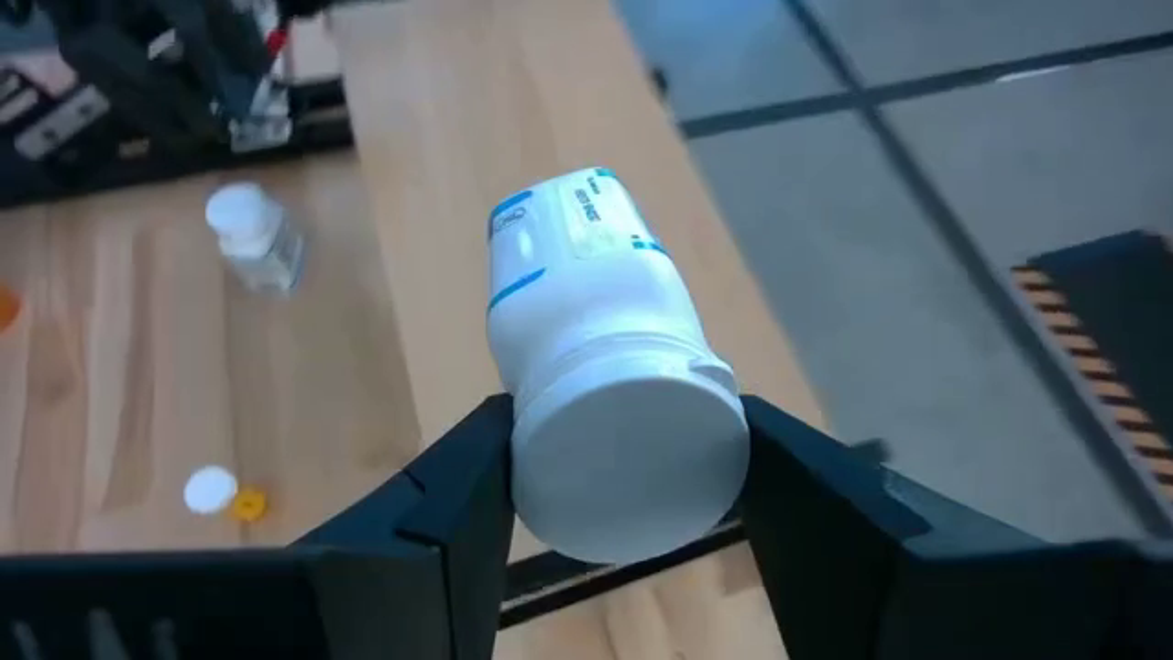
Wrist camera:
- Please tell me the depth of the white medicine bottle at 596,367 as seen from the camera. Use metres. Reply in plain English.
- From where the picture was taken, the white medicine bottle at 596,367 is about 0.09 m away.
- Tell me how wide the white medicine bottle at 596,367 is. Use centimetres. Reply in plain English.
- A grasp on the white medicine bottle at 596,367 requires a jaw opening of about 4 cm.
